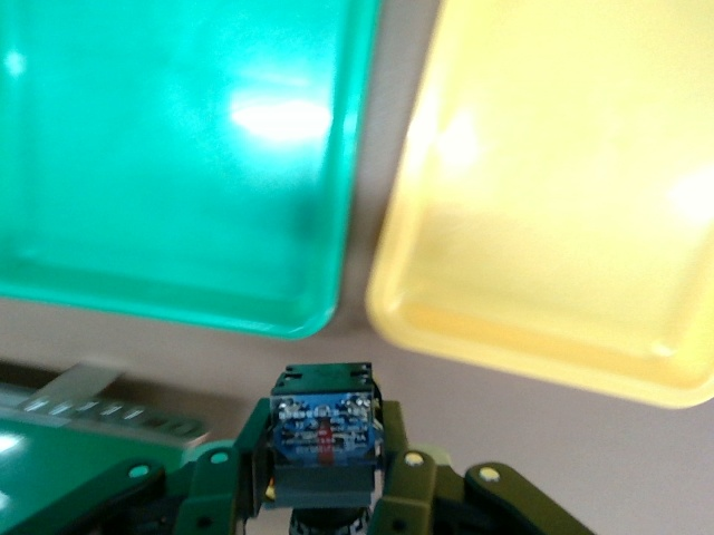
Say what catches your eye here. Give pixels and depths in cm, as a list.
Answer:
- yellow tray (559, 201): 29.7 cm

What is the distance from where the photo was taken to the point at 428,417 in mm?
338

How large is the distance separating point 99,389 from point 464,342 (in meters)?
0.258

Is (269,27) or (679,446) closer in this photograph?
(269,27)

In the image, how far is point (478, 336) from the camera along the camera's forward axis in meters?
0.305

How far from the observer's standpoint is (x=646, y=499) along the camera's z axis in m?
0.356

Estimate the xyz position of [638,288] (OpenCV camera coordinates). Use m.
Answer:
(0.203, 0.014, 0.312)

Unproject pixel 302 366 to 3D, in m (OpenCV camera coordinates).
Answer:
(-0.021, 0.035, 0.157)

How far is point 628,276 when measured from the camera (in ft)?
1.016

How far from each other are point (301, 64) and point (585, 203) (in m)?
0.213

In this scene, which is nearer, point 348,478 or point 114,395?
point 348,478

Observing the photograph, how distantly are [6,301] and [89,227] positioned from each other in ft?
0.292

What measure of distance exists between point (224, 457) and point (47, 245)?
27.3 centimetres

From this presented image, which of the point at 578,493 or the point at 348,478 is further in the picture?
the point at 578,493

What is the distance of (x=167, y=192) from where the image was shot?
297 millimetres

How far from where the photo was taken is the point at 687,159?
0.954 ft

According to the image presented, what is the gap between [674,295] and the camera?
0.313m

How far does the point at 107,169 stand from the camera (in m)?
0.293
